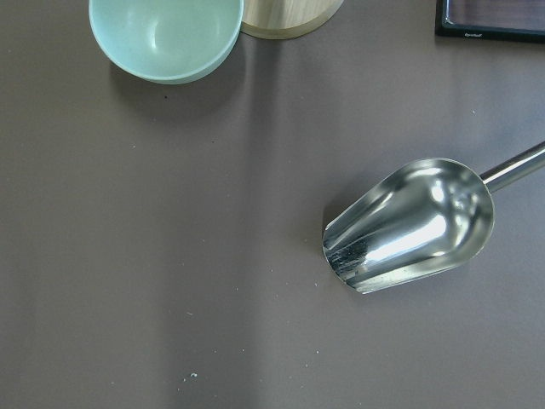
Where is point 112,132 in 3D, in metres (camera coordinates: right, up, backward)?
(-0.160, 0.070, -0.391)

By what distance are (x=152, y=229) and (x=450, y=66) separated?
332 mm

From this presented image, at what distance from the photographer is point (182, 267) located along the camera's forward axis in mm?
381

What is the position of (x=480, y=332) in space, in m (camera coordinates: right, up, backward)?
(0.194, -0.121, -0.368)

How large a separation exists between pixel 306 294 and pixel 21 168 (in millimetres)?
308

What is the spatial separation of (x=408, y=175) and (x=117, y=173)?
10.85 inches

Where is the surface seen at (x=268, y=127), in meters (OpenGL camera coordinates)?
(-0.005, 0.075, -0.387)

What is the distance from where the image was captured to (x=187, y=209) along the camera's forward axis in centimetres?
38.4

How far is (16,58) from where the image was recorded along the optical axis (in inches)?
15.73

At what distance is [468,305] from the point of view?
0.370 m

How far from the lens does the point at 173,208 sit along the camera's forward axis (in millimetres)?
385

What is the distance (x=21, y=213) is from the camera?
389 millimetres

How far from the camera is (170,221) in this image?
384 millimetres

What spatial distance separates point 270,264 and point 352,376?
12.9cm

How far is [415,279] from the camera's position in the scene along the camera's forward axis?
0.373 meters

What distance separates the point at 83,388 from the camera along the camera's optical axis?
14.81 inches

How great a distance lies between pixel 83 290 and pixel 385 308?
290 mm

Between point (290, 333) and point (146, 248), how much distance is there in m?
0.162
